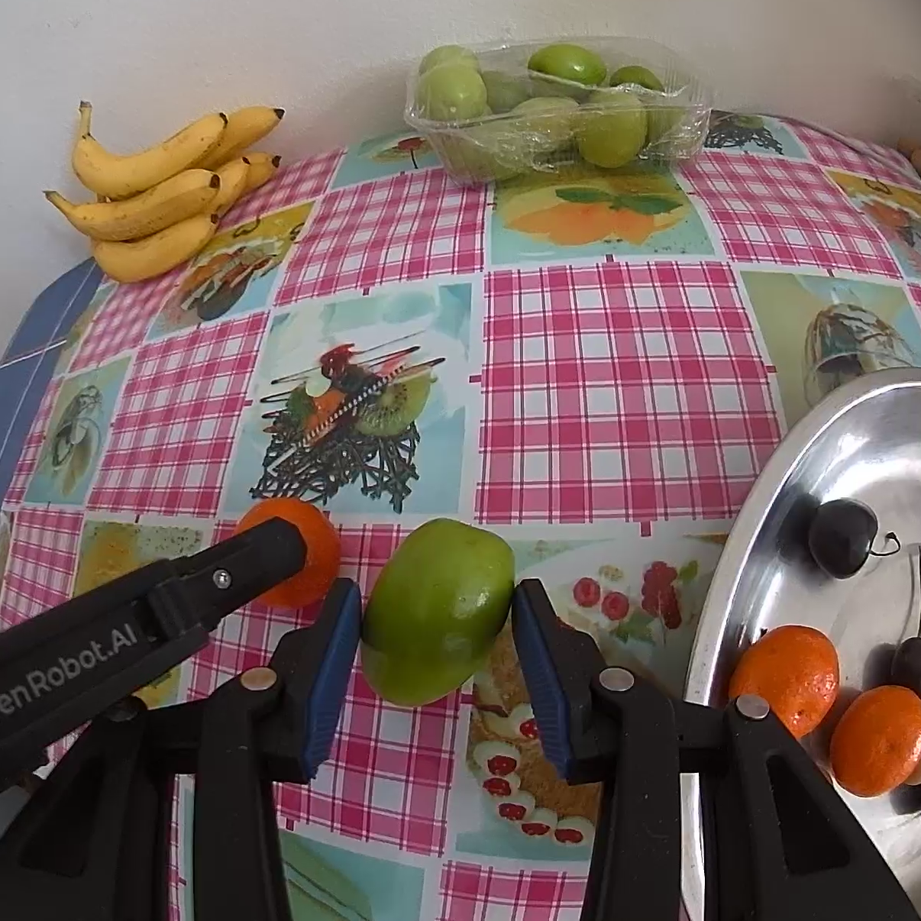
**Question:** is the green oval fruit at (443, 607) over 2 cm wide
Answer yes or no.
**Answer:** yes

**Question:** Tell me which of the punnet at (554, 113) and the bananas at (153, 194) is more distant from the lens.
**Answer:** the bananas

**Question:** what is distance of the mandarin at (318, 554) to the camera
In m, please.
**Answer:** about 0.155 m

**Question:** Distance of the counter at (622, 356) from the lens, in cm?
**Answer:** about 17.6 cm

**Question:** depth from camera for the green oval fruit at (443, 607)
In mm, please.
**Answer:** about 106 mm

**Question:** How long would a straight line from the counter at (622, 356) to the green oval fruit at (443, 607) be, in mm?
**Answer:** about 128 mm

